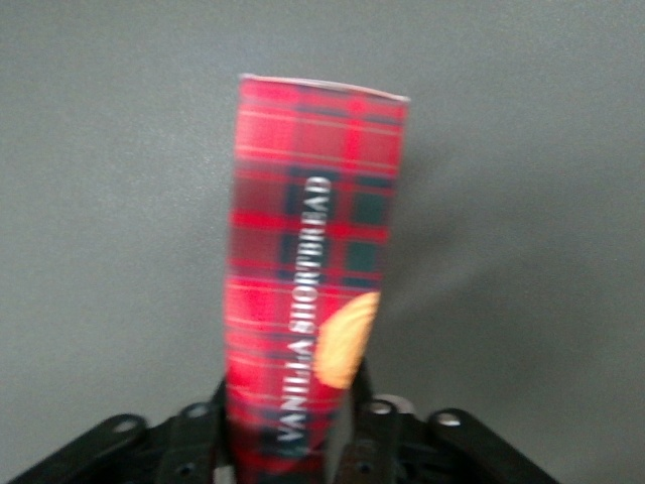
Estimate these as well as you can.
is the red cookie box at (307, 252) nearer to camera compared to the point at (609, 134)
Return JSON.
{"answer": true}
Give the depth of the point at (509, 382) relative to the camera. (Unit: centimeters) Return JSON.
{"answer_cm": 20.6}
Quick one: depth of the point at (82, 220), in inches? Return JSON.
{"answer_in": 7.7}
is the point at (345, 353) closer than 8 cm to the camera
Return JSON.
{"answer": false}
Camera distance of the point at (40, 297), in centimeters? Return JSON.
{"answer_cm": 20.3}
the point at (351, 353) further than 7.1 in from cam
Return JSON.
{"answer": false}
